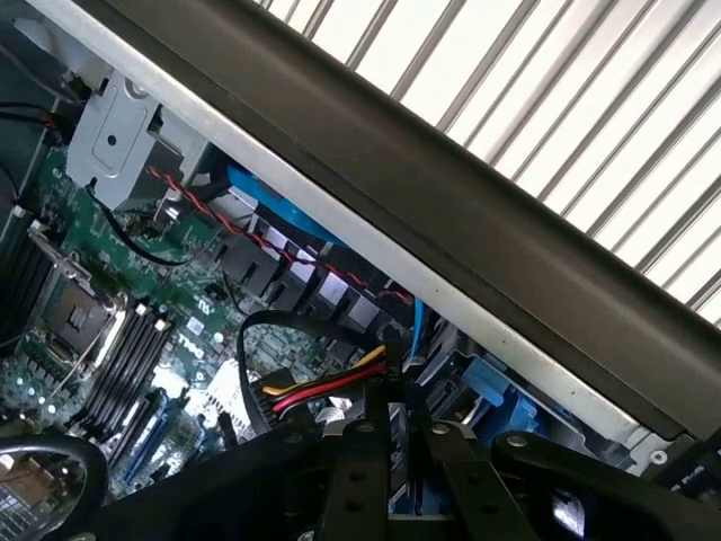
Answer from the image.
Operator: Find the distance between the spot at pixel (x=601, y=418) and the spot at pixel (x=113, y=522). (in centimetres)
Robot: My estimate is 14.2cm.
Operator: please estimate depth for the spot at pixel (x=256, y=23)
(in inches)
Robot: Somewhere near 6.1in.
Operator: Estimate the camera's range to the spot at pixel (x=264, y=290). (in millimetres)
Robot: Its depth is about 255mm.
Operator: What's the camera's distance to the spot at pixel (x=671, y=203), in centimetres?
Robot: 28.2cm or so.
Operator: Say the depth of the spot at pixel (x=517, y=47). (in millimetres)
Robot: It's 287mm away.
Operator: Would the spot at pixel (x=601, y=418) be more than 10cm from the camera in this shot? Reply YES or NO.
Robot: YES.
